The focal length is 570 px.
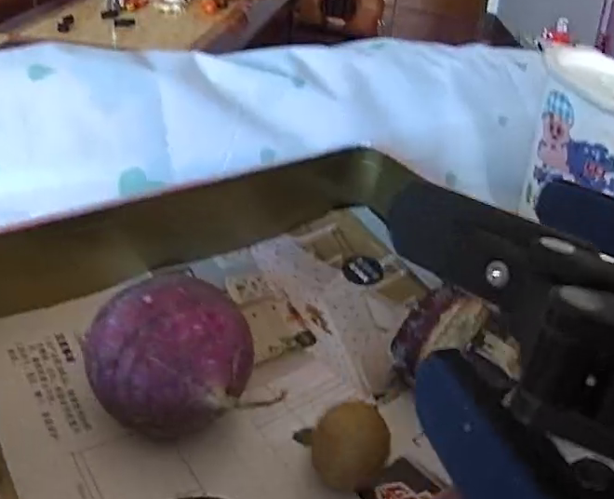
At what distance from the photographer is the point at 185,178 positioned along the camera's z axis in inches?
10.86

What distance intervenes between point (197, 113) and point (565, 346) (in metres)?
0.239

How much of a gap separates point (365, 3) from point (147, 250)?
10.181 feet

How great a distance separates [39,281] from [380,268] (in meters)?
0.150

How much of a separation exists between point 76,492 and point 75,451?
0.051 feet

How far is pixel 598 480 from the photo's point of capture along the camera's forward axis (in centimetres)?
7.3

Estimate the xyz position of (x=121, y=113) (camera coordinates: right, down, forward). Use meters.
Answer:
(-0.091, -0.068, 0.266)

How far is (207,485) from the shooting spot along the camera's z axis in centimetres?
16.7

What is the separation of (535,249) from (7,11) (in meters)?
2.601

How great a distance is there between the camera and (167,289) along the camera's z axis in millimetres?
165

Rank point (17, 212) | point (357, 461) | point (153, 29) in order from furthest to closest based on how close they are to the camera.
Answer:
point (153, 29), point (17, 212), point (357, 461)

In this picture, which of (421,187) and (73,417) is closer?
(421,187)

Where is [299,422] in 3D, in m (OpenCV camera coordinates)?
(-0.001, 0.060, 0.192)

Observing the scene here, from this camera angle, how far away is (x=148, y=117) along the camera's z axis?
0.271 meters

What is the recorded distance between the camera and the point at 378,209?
28.0cm

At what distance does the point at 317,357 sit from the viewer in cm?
21.7

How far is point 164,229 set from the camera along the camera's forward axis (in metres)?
0.223

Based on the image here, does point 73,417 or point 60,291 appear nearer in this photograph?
point 73,417

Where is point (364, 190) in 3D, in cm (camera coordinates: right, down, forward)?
(2.9, -2.8, 28.0)

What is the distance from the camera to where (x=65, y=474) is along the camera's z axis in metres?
0.158

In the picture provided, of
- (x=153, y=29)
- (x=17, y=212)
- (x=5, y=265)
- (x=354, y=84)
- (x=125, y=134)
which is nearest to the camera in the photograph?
(x=5, y=265)

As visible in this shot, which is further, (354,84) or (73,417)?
(354,84)

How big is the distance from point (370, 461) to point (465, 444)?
77 mm
